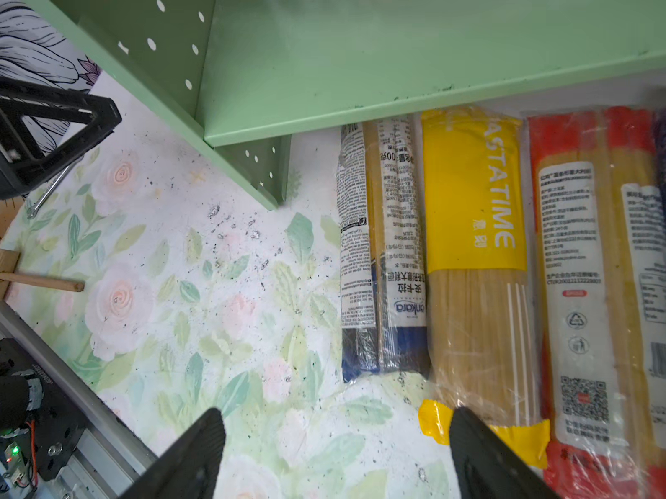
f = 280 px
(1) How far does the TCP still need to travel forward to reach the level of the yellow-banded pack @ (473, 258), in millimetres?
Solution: Roughly 135mm.
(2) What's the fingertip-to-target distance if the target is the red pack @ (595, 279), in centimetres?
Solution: Looks like 21.1cm.
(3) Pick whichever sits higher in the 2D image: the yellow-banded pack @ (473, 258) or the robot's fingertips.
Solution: The yellow-banded pack @ (473, 258) is higher in the 2D image.
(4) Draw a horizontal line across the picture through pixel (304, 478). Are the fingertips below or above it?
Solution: The fingertips appear above pixel (304, 478) in the picture.
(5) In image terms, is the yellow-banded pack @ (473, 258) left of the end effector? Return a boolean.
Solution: False
